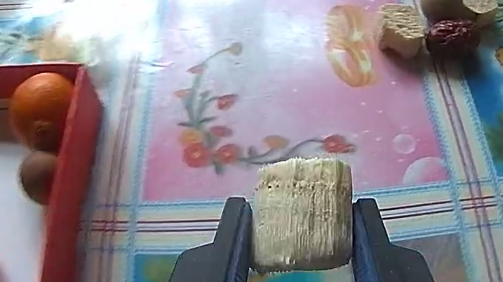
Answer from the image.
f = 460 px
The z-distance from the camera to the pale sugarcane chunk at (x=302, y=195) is 4.3in.
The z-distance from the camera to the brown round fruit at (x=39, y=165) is 6.1in.
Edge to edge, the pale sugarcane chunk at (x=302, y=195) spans 0.9in.
